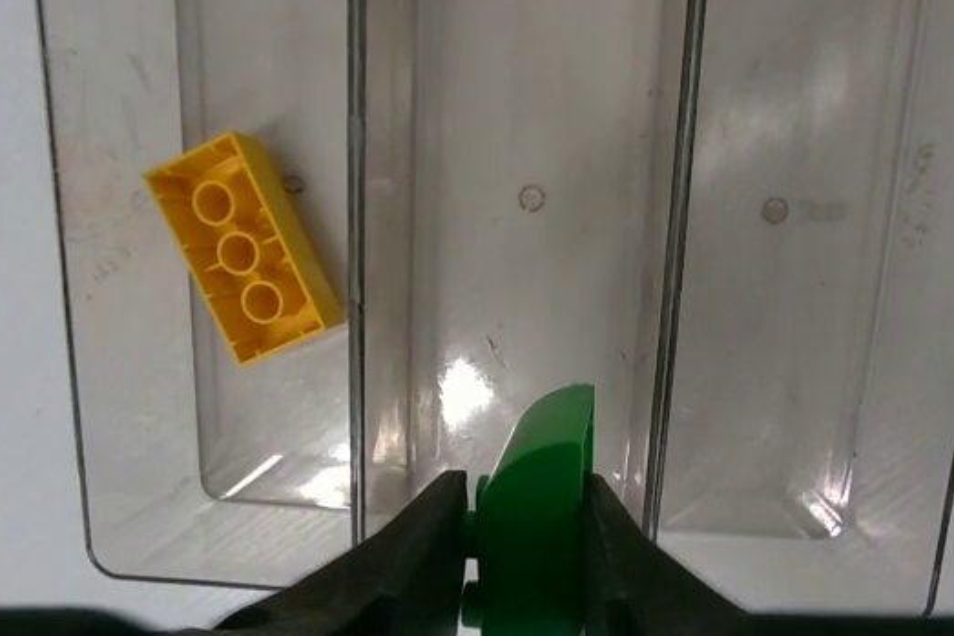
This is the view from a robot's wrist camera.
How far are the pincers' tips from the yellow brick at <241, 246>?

about 13 cm

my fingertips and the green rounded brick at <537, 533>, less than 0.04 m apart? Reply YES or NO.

YES

